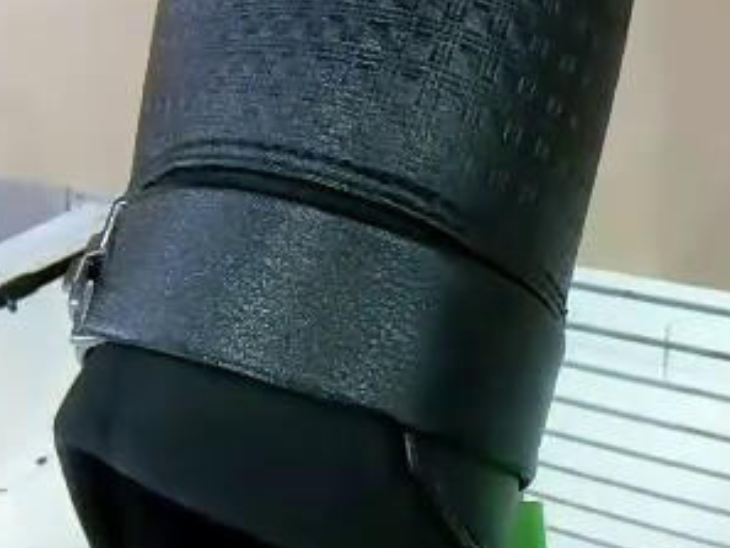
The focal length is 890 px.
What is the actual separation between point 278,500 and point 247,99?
0.049 metres

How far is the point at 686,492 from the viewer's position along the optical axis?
0.574m

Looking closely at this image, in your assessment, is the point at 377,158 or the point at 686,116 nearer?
the point at 377,158

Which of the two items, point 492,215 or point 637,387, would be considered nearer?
point 492,215

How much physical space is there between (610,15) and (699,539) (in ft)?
1.814

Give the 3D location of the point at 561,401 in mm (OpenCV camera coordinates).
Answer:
(137, 90, 612)

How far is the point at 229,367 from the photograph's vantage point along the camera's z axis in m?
0.100

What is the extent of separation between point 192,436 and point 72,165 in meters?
0.550

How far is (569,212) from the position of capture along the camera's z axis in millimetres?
118

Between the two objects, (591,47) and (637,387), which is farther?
(637,387)

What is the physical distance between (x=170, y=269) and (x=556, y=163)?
0.051 metres

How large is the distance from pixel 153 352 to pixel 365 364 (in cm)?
2.5

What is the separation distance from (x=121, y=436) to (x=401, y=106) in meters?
0.051

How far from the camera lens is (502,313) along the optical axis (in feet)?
0.360

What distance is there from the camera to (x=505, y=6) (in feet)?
0.355

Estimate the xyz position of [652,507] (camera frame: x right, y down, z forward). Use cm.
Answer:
(20.2, 16.6, 59.8)

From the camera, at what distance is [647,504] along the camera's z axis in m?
0.600

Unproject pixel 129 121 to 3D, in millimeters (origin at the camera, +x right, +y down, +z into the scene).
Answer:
(-151, -96, 551)

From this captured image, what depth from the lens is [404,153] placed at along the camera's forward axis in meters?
0.105

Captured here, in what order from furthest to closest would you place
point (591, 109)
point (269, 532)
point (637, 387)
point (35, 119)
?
point (35, 119), point (637, 387), point (591, 109), point (269, 532)

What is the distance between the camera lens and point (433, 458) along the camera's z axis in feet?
0.341

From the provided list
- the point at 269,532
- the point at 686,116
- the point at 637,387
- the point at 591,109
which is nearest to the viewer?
the point at 269,532

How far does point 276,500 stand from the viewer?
99 mm
